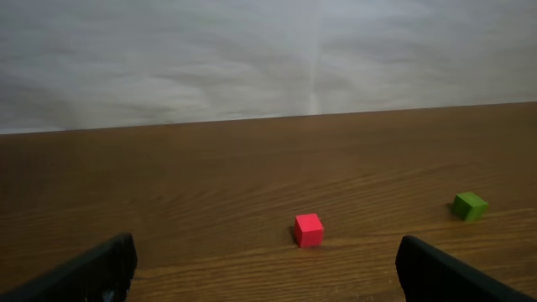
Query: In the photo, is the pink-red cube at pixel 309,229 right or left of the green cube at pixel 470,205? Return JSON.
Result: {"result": "left"}
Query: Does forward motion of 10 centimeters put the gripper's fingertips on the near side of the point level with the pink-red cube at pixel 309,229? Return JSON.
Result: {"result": true}
